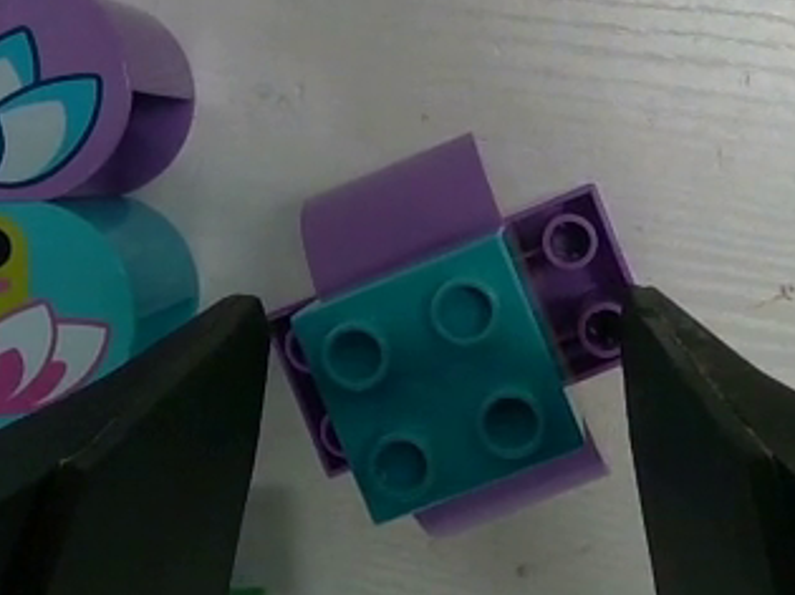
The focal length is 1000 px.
Does a tool sliding straight from the purple brick @ (564, 240) to the teal-blue brick @ (435, 366) move toward the image's right edge? -> no
With pixel x growing to the right, is the x of the teal-blue brick @ (435, 366) minus the x of the purple brick @ (564, 240) negative or positive? -> negative
